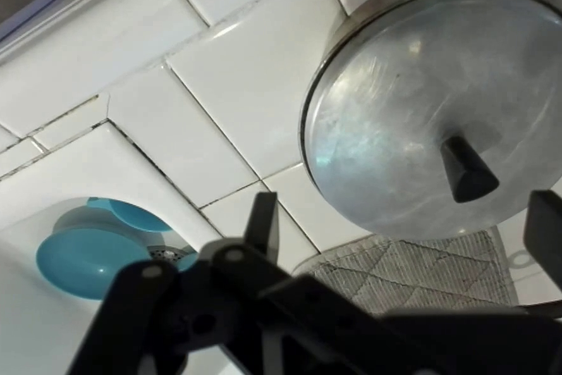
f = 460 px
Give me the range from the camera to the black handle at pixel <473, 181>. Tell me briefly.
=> Roughly 21.5 centimetres from the viewpoint.
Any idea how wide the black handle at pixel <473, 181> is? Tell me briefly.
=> I'd estimate 1.9 centimetres.
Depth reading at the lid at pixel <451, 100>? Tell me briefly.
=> 22.9 centimetres.
